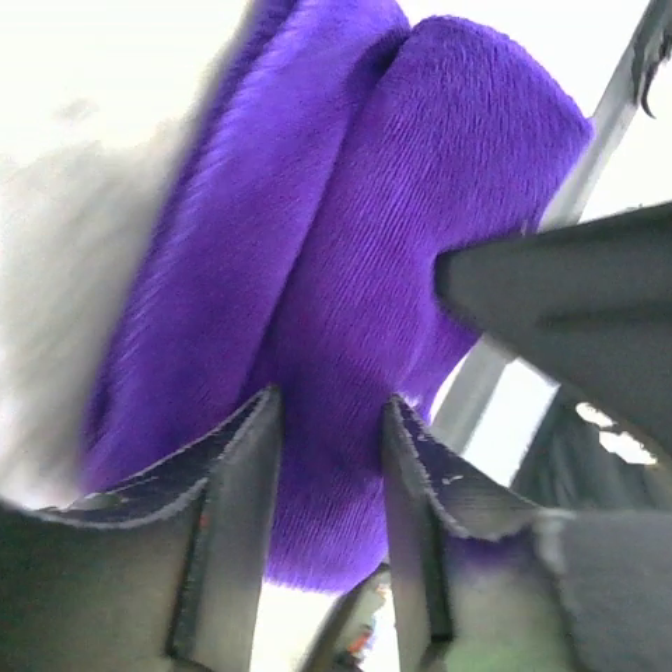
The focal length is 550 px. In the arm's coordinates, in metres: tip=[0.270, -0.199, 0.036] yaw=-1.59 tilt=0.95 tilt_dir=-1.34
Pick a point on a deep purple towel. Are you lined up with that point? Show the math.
Deep purple towel: pixel (370, 146)
Spot straight below the gripper: (329, 404)
Gap right in the image ≈ 0.033 m
Gap up in the image ≈ 0.059 m
Image right, in the arm's axes = (cos(yaw), sin(yaw)) = (cos(-1.59), sin(-1.59)) = (-0.019, -1.000)
Image up, in the arm's axes = (-sin(yaw), cos(yaw)) = (1.000, -0.019)
Move = gap right × image right + gap up × image up = 0.033 × (-0.019, -1.000) + 0.059 × (1.000, -0.019) = (0.058, -0.034) m
Target = tip + move = (0.270, -0.199) + (0.058, -0.034) = (0.328, -0.233) m
Length of the move = √(0.058² + (-0.034)²) = 0.067 m
Lined up (within 0.02 m)? 0.067 ≥ 0.02, so no
